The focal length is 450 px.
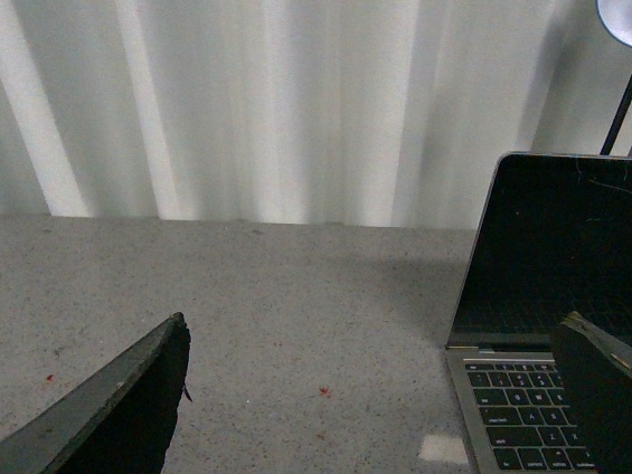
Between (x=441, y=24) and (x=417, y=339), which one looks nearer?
(x=417, y=339)

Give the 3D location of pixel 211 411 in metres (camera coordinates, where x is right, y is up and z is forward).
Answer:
(-0.086, -0.144, 0.370)

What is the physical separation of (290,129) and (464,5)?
0.245 m

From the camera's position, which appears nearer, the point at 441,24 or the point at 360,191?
the point at 441,24

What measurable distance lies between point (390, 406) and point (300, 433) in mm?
81

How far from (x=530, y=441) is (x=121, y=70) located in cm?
58.6

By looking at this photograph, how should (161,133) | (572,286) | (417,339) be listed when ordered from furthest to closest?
(161,133) > (417,339) > (572,286)

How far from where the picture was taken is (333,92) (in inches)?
21.65

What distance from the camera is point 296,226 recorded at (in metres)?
0.635

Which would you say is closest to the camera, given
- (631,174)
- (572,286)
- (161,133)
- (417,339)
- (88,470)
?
(88,470)

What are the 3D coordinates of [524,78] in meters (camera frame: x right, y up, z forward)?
(0.248, 0.188, 0.520)

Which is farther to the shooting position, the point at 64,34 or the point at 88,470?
the point at 64,34

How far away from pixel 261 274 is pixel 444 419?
0.864ft

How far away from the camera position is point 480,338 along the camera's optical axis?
0.419 metres

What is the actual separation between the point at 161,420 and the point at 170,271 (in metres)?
0.470

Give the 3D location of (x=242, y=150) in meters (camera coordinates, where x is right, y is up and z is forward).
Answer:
(-0.098, 0.115, 0.598)

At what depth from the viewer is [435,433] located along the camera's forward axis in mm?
358

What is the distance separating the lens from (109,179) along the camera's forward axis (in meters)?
0.643

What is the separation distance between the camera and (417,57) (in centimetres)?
50.3

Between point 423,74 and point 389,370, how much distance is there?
0.339 meters

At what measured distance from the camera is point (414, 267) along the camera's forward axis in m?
0.556

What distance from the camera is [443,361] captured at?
42.5 cm

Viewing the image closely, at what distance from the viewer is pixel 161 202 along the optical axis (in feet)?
2.048
